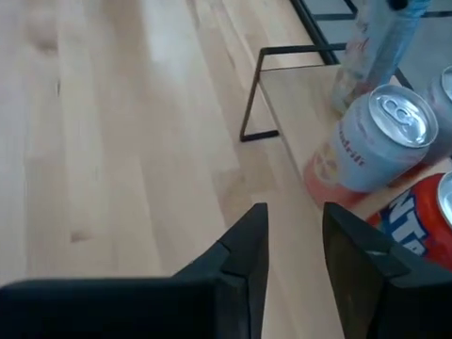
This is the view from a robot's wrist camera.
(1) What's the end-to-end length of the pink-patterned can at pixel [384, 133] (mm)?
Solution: 128 mm.
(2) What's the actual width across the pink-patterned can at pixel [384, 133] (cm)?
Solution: 6 cm.
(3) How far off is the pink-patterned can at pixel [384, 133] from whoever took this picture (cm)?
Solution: 21 cm.
